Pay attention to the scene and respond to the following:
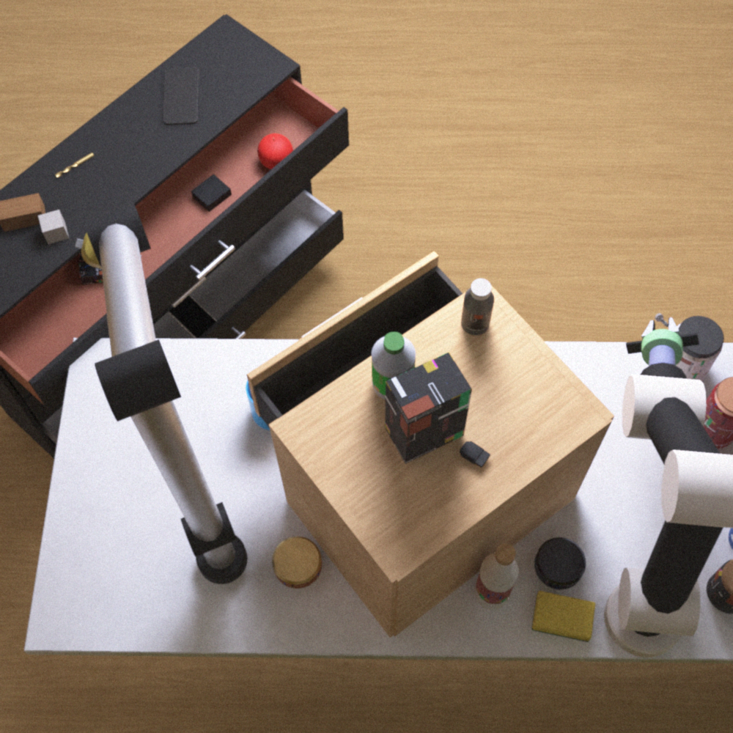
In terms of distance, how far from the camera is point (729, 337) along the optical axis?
9.059ft

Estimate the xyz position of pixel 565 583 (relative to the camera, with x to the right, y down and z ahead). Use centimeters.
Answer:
(33.7, 36.8, 179.5)

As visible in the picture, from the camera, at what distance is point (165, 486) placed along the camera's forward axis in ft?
6.29

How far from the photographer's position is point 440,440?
5.099 ft

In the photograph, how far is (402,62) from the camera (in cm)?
319.8

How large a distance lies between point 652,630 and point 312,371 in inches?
26.81

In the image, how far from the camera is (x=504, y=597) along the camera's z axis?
1.75 meters

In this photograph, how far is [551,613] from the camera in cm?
177.9

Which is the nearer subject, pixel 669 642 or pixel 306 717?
pixel 669 642

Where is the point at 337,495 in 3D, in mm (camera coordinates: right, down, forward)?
(-42, 187, 1544)

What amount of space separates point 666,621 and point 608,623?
0.459 feet

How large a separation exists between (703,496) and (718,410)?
456 mm

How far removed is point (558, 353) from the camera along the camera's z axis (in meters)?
2.03

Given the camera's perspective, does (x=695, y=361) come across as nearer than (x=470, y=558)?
No

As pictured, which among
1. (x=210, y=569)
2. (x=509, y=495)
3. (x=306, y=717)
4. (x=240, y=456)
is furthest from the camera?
(x=306, y=717)

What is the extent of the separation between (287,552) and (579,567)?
499mm

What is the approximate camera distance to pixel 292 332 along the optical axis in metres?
2.78

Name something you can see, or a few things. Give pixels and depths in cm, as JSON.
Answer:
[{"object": "can", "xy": [297, 562], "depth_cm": 181.5}]
